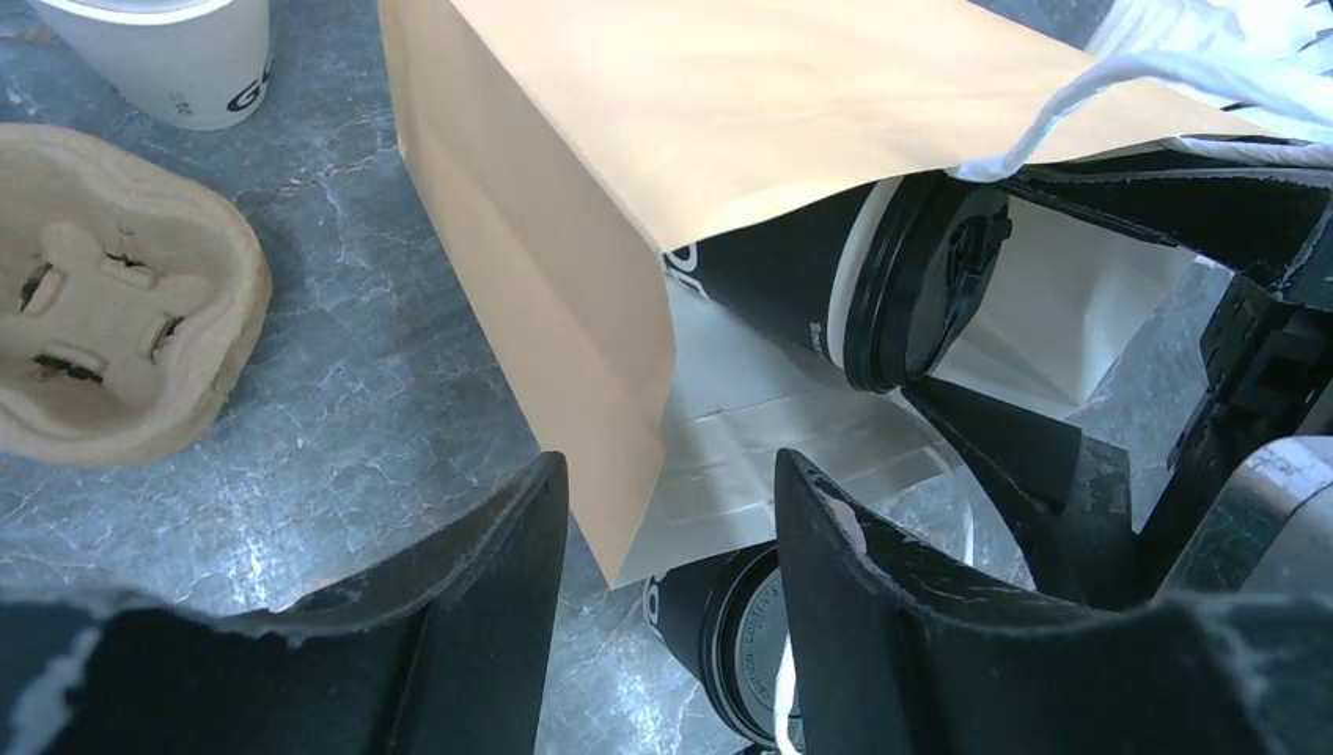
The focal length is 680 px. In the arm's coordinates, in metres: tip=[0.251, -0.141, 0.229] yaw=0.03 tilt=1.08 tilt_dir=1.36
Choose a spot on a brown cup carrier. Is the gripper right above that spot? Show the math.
Brown cup carrier: at (135, 287)
Spot straight below the gripper: (497, 476)
Offset right in the image: about -0.149 m
Offset up in the image: about 0.073 m
Image right, in the arm's axes = (cos(yaw), sin(yaw)) = (cos(0.03), sin(0.03)) = (1.000, 0.030)
Image up, in the arm's axes = (-sin(yaw), cos(yaw)) = (-0.030, 1.000)
Move = offset right * image right + offset up * image up = -0.149 * (1.000, 0.030) + 0.073 * (-0.030, 1.000) = (-0.151, 0.069) m
Target = tip + move = (0.251, -0.141) + (-0.151, 0.069) = (0.100, -0.072) m
Length of the move = sqrt((-0.151)^2 + 0.069^2) = 0.166 m
Lined up (within 0.02 m)? 0.166 >= 0.02, so no
